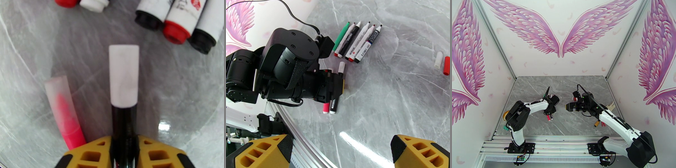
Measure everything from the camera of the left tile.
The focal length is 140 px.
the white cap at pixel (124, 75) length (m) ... 0.03
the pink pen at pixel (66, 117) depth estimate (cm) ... 7
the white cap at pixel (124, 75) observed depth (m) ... 0.06
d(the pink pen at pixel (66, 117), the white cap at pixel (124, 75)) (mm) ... 46
